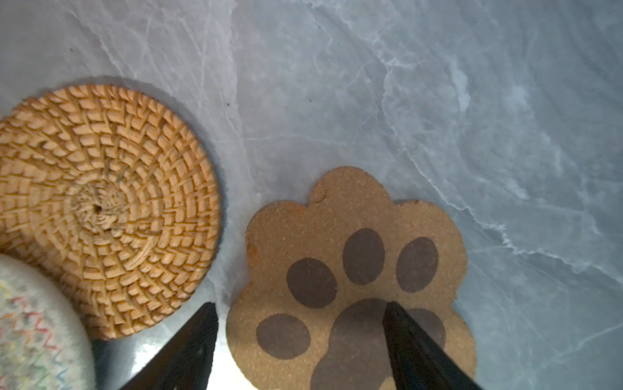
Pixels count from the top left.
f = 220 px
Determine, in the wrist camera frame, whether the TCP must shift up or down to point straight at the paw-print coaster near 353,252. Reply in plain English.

Per the wrist feed, pointing the jaws at the paw-print coaster near 353,252 needs a move up.

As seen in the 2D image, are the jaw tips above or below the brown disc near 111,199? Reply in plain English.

In the 2D image, the jaw tips are below the brown disc near 111,199.

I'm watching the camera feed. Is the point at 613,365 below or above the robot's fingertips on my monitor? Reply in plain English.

The point at 613,365 appears below the robot's fingertips in the picture.

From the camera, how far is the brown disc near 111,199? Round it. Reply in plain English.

The range from the camera to the brown disc near 111,199 is 4 in.

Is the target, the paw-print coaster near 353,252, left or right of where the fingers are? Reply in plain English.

Relative to the gripper, the paw-print coaster near 353,252 is on the right.

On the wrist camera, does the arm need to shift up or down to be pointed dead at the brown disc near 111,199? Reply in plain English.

In the camera picture, the jaws need to travel toward the brown disc near 111,199 by going up.

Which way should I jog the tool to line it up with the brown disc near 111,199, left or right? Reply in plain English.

Horizontally, the brown disc near 111,199 is offset from the gripper to the left.

